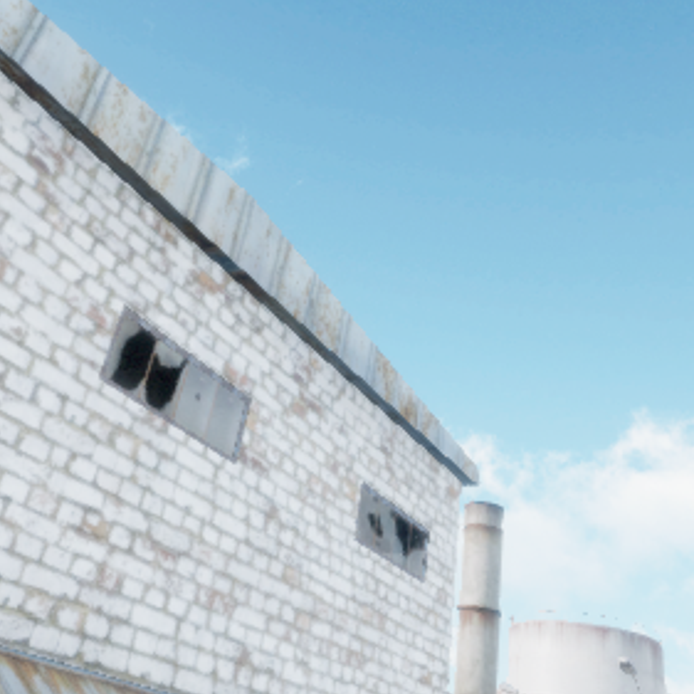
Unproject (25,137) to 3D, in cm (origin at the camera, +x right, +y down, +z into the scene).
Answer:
(-386, -253, 912)

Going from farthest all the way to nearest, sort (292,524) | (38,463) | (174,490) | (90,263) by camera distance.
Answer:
1. (292,524)
2. (174,490)
3. (90,263)
4. (38,463)

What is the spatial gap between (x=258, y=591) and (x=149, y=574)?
2261 mm

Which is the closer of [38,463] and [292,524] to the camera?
[38,463]

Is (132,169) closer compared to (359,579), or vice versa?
(132,169)

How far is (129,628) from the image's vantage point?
9.93 metres

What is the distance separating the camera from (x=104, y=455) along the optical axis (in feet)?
32.1

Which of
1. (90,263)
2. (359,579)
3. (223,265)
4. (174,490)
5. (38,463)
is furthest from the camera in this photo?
(359,579)

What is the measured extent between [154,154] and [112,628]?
5.95m

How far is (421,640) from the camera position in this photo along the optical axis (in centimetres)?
1624

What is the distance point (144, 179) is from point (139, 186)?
0.19 m

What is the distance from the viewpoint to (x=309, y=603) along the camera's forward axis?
43.2 ft

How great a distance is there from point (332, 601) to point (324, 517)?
1321 mm

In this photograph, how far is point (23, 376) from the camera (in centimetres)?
888

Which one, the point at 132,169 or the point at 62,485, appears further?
the point at 132,169

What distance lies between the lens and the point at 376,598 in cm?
1498

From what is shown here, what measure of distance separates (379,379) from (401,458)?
6.48ft

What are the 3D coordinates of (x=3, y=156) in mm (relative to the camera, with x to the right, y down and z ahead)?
(-3979, -2221, 8833)

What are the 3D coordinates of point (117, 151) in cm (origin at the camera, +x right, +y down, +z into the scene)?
(-301, -257, 998)

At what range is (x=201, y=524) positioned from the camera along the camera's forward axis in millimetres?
11164

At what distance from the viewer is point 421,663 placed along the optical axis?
1613 centimetres

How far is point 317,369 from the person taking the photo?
46.3ft

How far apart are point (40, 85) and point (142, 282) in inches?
113
